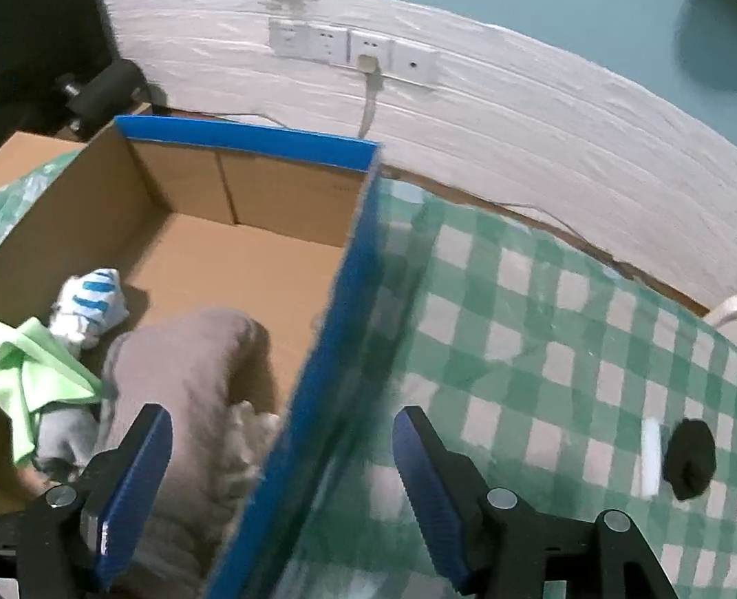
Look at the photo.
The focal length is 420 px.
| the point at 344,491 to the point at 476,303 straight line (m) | 0.174 |
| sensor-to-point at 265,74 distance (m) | 0.821 |
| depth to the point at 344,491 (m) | 0.241 |
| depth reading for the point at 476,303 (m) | 0.331 |
